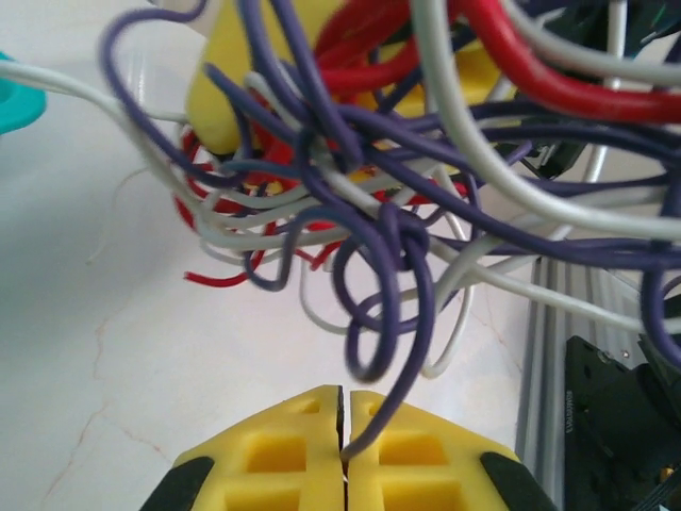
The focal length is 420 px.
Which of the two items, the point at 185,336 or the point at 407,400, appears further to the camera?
the point at 407,400

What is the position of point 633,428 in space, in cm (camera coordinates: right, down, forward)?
(20.5, 12.2, 29.1)

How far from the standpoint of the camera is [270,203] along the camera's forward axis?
0.08m

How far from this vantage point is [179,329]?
255 millimetres

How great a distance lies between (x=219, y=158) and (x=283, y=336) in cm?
21.2

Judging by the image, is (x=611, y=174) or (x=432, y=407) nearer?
(x=432, y=407)

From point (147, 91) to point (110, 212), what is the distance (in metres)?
0.19

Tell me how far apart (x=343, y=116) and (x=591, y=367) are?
416mm

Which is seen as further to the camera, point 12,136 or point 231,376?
point 12,136

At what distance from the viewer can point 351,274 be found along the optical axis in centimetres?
35.4

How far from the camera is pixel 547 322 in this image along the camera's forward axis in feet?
1.39

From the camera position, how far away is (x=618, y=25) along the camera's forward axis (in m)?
0.08

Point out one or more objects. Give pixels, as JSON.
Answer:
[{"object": "purple strand", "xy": [409, 309]}]

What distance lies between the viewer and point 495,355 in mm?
354

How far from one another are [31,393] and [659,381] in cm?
37.6

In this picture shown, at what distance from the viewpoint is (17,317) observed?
22.2cm

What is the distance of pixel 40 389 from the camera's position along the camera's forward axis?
0.20m

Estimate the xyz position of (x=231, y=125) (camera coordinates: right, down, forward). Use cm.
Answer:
(-2.1, -2.4, 7.8)
